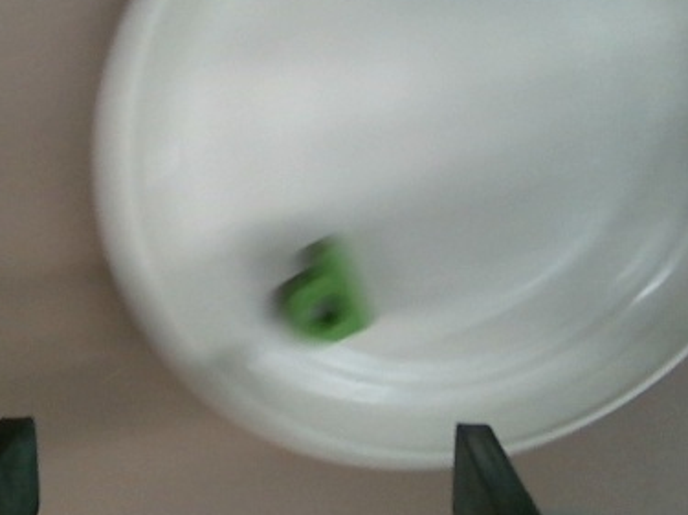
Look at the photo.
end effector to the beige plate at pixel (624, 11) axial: 56 mm
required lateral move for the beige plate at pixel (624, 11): right
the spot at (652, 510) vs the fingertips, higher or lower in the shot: lower
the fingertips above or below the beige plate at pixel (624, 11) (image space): below
